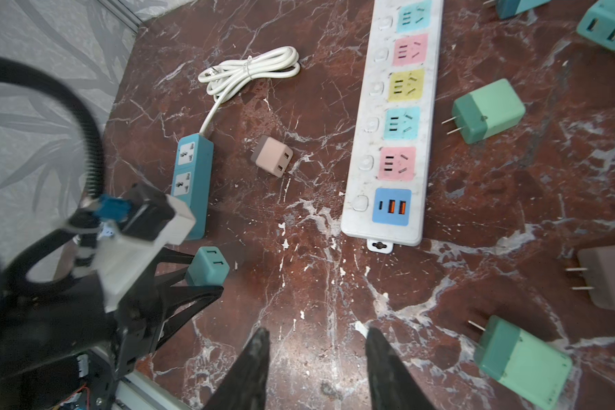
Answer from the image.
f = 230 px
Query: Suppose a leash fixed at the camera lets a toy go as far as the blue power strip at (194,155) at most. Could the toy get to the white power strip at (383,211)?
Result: yes
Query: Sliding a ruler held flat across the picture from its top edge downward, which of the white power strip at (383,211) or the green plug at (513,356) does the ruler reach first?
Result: the white power strip
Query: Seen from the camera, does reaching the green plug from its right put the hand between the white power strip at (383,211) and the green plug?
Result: no
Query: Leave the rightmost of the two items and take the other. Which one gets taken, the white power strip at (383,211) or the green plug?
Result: the white power strip
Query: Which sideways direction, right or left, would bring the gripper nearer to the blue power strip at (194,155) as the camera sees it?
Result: left
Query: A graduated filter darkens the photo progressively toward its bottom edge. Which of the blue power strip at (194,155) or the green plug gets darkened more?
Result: the green plug
